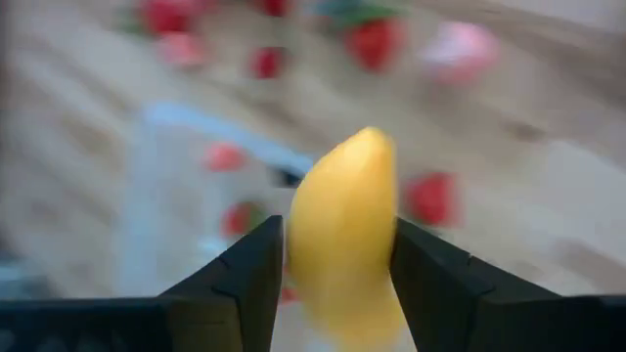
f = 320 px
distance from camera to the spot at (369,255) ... 3.8 inches
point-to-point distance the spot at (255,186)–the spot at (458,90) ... 6.5 inches
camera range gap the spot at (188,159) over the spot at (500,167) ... 3.8 inches
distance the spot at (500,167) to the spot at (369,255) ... 5.6 inches
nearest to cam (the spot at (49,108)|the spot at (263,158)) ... the spot at (263,158)
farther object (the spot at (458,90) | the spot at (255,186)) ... the spot at (255,186)
